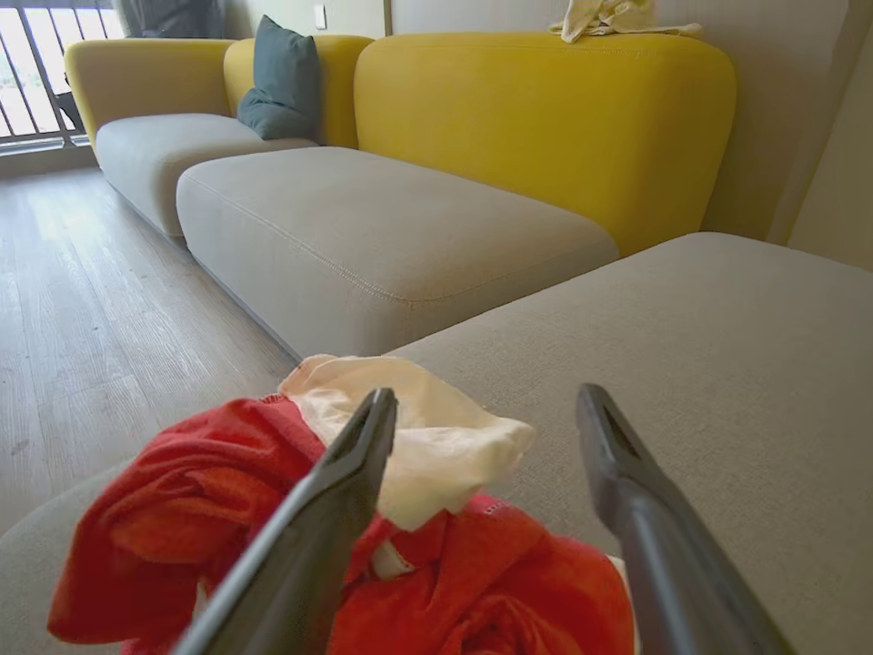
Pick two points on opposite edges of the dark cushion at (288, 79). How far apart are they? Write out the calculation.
Real span ≈ 32.6 cm
Endpoints: (274, 138), (299, 35)
Span in the image = √((299 - 274)² + (138 - 35)²) = 106 px
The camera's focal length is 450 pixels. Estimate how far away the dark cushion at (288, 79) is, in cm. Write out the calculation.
Distance = focal length · real span / span in the image = 450 · 32.6 / 106 = 138.4 cm
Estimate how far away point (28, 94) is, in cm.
239.5
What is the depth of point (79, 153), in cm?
249.3
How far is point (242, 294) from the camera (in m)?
1.023
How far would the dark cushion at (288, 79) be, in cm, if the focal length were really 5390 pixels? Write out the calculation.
Distance = focal length · real span / span in the image = 5390 · 32.6 / 106 = 1657.7 cm
